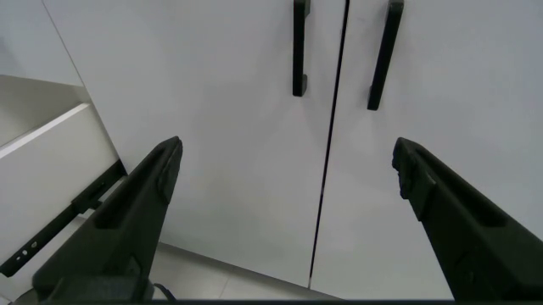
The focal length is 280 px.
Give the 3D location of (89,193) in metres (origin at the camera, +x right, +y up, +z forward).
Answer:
(-0.336, -0.074, 0.510)

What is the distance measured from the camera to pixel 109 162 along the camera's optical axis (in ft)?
1.798

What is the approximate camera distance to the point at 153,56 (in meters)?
0.358

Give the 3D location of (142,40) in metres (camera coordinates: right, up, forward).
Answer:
(-0.161, 0.143, 0.346)

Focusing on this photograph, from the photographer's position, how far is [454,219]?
84 mm

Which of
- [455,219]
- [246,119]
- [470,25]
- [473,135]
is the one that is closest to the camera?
[455,219]

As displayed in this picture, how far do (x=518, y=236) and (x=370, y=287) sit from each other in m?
0.551

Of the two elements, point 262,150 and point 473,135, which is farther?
point 262,150

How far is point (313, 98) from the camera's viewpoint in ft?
1.061

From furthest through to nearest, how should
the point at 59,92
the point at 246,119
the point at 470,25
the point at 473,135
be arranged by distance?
the point at 59,92 > the point at 246,119 > the point at 473,135 > the point at 470,25

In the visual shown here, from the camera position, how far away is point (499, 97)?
0.864ft

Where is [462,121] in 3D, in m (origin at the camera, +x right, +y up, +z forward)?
(0.200, 0.034, 0.288)

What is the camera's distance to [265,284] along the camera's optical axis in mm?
690

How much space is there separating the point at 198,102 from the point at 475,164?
13.78 inches

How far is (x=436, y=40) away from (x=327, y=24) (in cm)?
9.9

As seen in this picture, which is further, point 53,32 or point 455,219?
point 53,32

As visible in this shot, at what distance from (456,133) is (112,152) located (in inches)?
22.50

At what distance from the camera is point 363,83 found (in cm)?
29.4

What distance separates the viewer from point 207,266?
0.725 metres

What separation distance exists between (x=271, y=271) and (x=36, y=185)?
471 mm

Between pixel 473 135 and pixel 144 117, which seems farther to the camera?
pixel 144 117

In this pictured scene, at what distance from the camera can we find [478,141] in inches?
11.68

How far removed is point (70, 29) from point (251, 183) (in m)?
0.336
